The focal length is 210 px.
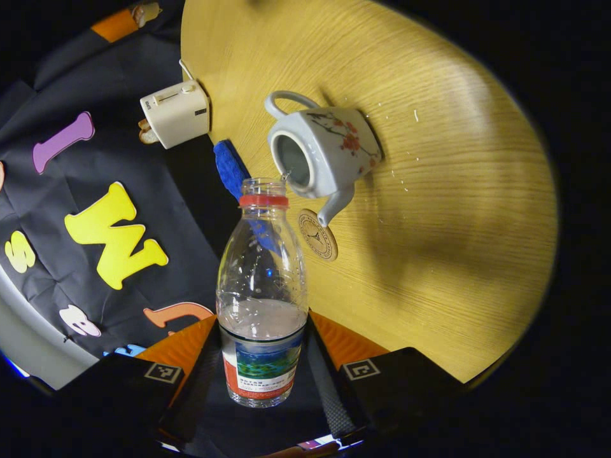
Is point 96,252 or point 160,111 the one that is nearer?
point 160,111

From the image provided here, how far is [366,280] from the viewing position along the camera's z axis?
29.4 cm

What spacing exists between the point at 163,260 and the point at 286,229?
0.618m

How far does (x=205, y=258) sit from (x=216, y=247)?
0.184 feet

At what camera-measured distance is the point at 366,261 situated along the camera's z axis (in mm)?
269

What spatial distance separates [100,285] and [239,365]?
2.531 ft

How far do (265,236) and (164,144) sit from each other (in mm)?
504

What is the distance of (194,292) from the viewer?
1.939ft

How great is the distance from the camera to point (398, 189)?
0.539 ft

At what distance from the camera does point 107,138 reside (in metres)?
0.350

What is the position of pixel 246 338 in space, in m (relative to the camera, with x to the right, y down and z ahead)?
(-0.029, 0.067, 0.091)

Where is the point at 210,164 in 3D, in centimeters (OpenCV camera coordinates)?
(-28.9, -23.6, 55.8)

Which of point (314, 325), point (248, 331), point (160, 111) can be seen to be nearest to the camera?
point (248, 331)

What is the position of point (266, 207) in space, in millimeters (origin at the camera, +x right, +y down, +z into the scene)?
(-20, -13, 103)

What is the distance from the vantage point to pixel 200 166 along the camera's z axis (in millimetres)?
543

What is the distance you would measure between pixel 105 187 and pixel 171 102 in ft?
1.295

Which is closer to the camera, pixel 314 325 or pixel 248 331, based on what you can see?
pixel 248 331

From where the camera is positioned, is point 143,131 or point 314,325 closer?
point 314,325

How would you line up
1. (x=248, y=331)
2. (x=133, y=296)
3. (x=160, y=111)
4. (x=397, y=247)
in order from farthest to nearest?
(x=133, y=296), (x=160, y=111), (x=397, y=247), (x=248, y=331)

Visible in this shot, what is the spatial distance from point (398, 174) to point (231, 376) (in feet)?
0.714

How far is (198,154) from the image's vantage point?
534 mm

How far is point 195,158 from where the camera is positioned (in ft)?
1.744

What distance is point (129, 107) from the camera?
14.30 inches
